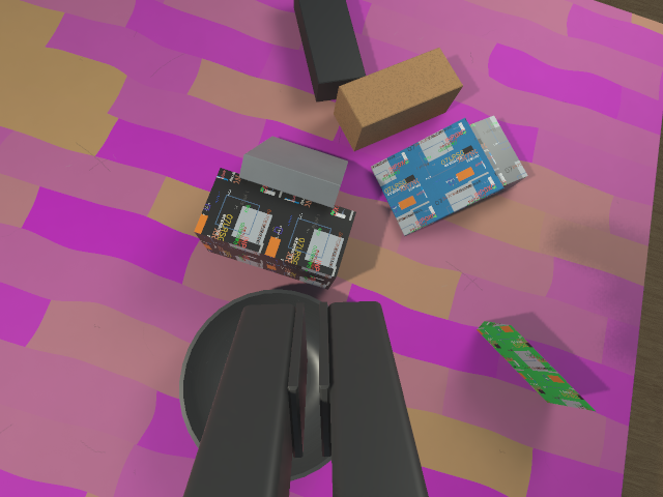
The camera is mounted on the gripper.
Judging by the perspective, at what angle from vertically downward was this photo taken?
approximately 15 degrees

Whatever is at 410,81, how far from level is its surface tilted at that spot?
approximately 0 degrees

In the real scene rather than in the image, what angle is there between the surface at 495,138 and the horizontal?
approximately 0 degrees

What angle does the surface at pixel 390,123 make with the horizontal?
approximately 90 degrees

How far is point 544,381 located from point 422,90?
approximately 0.277 m

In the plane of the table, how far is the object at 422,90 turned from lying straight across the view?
approximately 27 degrees

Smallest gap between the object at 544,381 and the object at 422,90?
approximately 0.202 m

